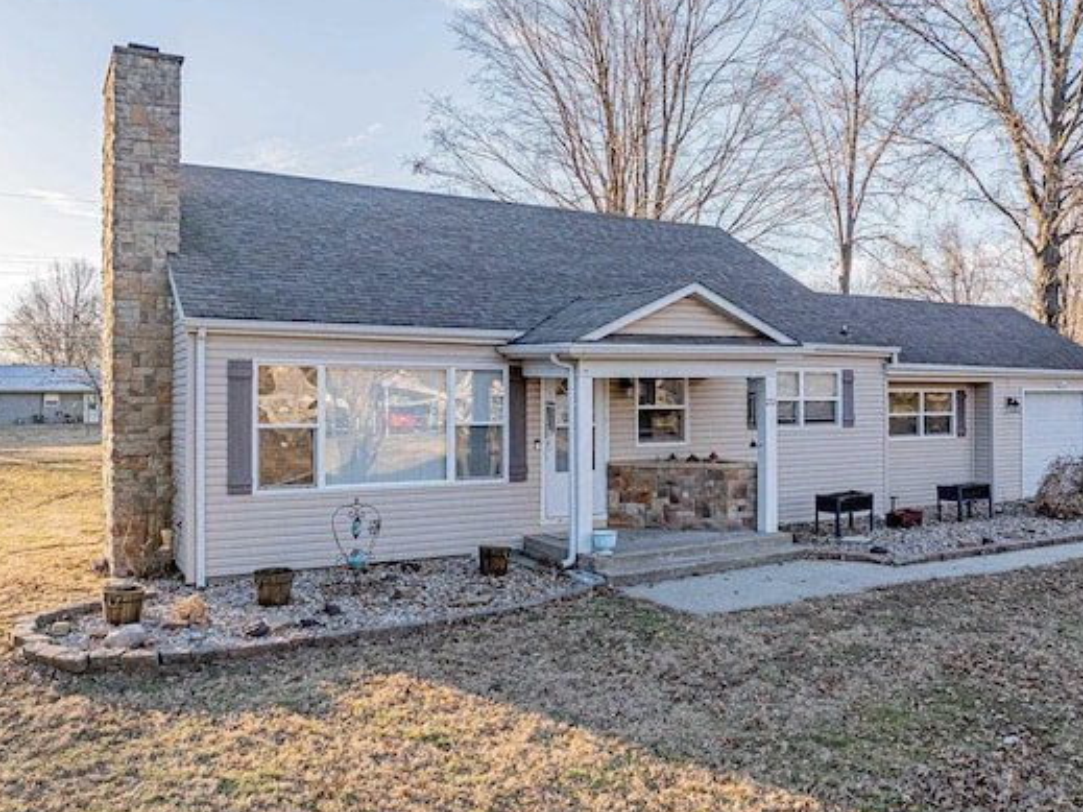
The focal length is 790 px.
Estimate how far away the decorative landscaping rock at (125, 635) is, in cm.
619.1
